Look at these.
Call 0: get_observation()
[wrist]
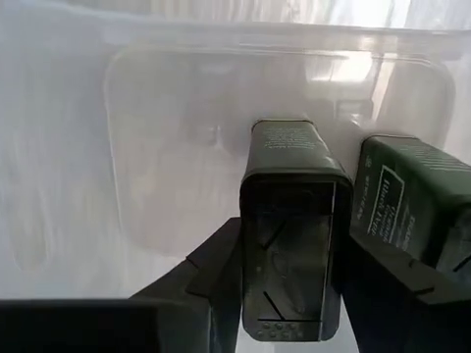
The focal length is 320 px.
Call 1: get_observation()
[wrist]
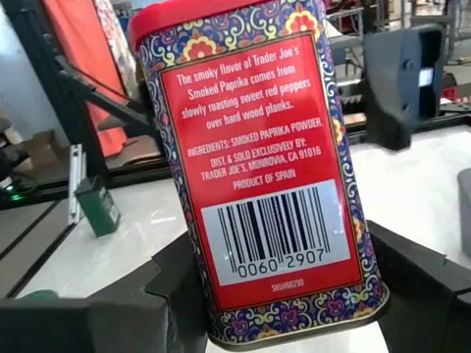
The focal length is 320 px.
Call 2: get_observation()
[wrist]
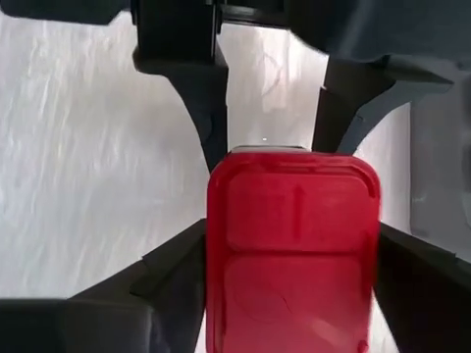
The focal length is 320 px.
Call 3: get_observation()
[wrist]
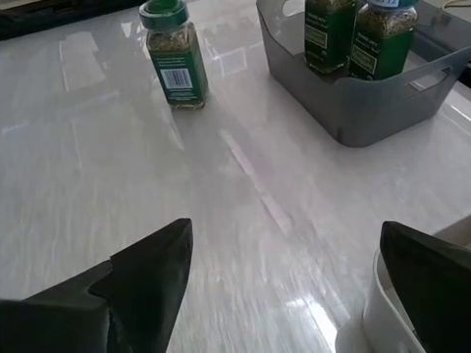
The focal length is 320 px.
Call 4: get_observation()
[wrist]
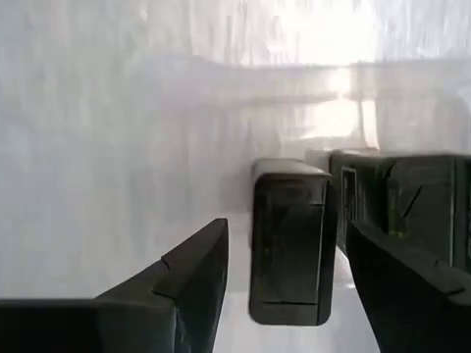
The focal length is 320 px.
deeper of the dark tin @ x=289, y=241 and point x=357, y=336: point x=357, y=336
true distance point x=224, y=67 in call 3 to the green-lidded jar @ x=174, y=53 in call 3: 12 centimeters
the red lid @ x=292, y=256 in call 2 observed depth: 8 centimeters
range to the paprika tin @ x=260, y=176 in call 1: 7 centimeters
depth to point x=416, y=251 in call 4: 8 centimeters
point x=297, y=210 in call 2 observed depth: 8 centimeters
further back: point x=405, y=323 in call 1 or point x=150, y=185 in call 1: point x=150, y=185 in call 1
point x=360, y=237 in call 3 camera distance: 24 centimeters
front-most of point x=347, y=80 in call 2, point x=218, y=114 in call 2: point x=218, y=114 in call 2
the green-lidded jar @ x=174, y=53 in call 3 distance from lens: 31 centimeters
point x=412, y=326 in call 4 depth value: 7 centimeters
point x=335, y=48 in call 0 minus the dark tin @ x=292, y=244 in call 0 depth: 6 centimeters
